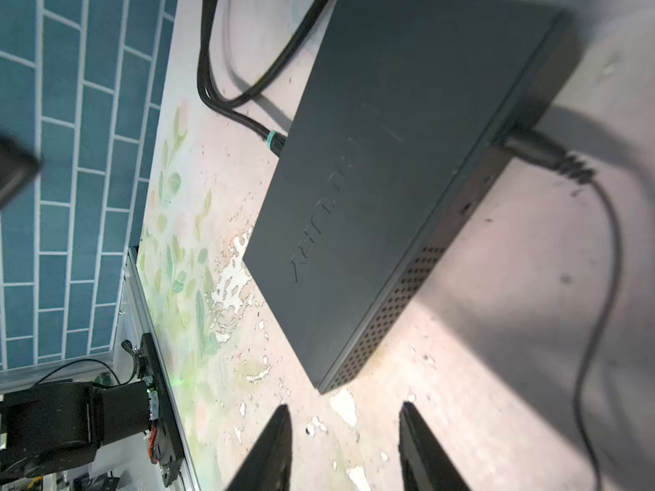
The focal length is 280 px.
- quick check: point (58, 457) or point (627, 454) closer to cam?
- point (627, 454)
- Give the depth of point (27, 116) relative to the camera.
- ~42.5 cm
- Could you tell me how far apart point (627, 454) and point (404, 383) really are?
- ~7.6 cm
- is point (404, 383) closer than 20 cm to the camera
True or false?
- true
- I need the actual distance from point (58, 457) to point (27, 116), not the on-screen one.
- ~41.9 cm
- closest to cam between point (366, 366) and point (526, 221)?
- point (526, 221)
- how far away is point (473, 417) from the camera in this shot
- ~10.9 cm
